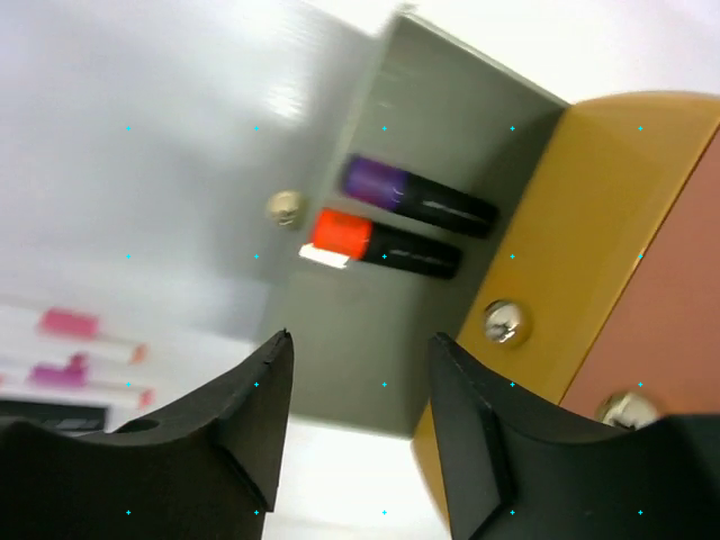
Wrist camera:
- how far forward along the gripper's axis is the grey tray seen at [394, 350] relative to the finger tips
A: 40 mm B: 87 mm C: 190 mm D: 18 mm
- B
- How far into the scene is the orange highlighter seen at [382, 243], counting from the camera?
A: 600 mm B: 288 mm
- B
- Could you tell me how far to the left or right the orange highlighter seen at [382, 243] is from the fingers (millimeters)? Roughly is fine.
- 14 mm to the right
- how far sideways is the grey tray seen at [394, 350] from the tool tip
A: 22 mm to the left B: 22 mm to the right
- B
